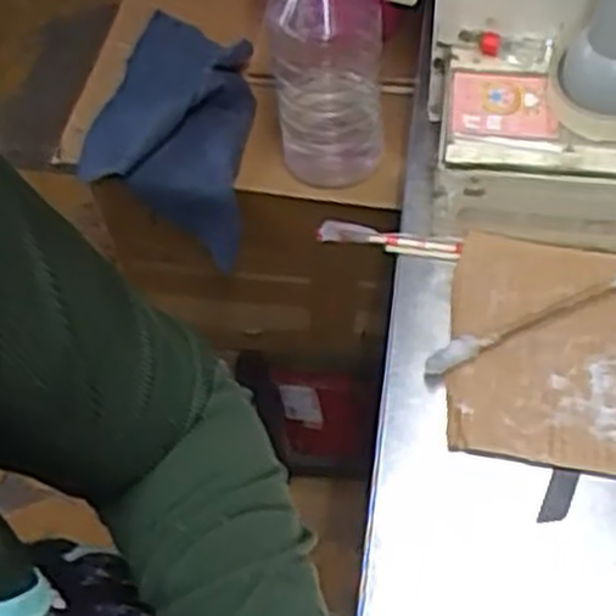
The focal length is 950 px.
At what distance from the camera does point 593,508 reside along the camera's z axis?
0.608 m

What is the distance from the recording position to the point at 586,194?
2.176 feet

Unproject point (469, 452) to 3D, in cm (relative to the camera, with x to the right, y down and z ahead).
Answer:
(10.9, 9.8, 63.4)

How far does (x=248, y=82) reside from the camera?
966mm

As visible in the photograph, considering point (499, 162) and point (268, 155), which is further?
point (268, 155)

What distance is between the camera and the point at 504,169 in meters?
0.656

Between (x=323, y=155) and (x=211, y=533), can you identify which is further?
(x=323, y=155)

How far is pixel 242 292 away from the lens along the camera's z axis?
103.7 centimetres

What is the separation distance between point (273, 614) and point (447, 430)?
331 mm

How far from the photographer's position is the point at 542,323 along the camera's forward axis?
2.200 ft

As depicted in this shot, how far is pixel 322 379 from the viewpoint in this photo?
1223mm

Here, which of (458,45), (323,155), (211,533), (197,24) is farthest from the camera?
(197,24)

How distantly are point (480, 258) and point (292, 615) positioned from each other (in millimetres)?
429

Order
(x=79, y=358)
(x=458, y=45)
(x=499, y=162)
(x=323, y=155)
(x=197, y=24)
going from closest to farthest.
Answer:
(x=79, y=358), (x=499, y=162), (x=458, y=45), (x=323, y=155), (x=197, y=24)

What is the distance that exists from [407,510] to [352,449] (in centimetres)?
65.5

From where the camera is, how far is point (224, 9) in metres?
1.018

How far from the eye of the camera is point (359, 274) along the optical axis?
981mm

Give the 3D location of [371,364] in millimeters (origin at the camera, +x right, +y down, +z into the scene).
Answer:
(77, 68, 1133)

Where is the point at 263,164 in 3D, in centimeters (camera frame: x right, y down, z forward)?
(-4.0, -13.1, 88.6)

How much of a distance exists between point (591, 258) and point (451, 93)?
16.3 cm

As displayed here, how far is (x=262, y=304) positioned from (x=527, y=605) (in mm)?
542

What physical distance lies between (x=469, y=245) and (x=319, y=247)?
0.261 meters

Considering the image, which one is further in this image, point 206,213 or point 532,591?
point 206,213
